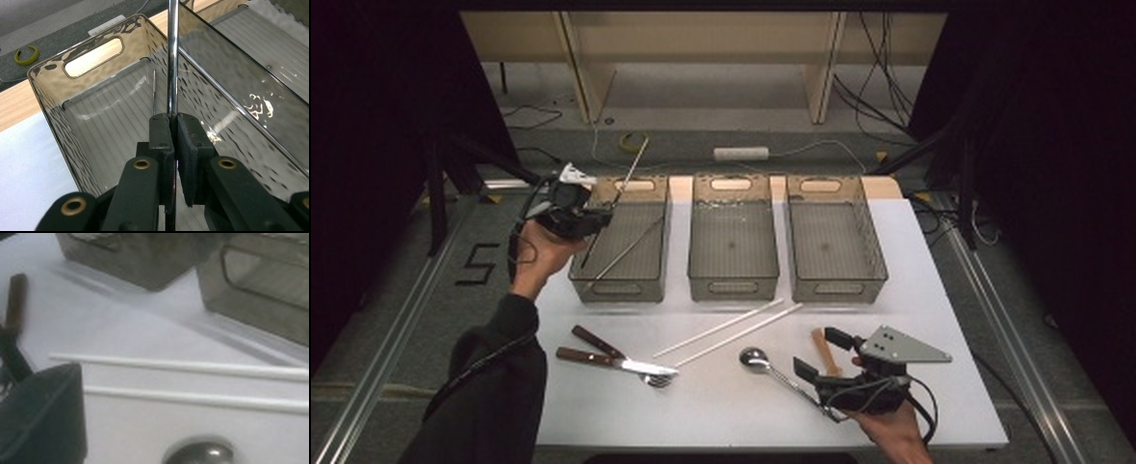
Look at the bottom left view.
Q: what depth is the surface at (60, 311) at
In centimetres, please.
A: 39.7
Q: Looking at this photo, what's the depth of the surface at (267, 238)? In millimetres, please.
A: 255
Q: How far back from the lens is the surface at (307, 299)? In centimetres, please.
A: 27.1
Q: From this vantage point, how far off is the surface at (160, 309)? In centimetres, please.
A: 36.3
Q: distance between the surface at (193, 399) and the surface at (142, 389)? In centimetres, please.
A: 3.8
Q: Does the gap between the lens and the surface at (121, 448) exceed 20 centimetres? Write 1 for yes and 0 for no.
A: 1
